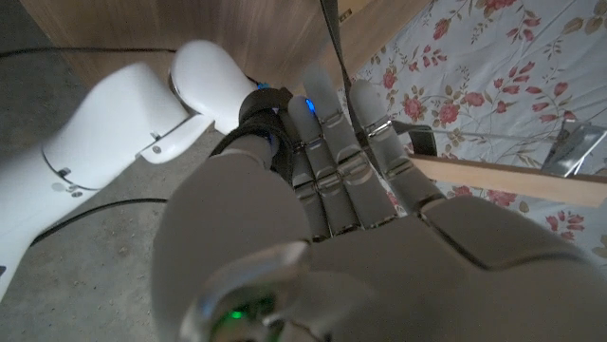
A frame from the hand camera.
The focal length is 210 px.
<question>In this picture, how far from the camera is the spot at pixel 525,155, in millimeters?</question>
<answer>Looks like 466 millimeters.</answer>
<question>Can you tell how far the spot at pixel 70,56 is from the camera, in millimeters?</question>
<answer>312 millimeters, roughly.</answer>
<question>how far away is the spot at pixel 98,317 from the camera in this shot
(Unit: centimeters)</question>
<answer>Close to 58.9 centimeters.</answer>
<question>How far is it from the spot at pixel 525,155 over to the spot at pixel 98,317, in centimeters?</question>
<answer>My estimate is 114.8 centimeters.</answer>
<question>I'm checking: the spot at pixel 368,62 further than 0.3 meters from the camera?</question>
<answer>yes</answer>
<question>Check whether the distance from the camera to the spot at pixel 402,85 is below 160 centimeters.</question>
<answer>yes</answer>
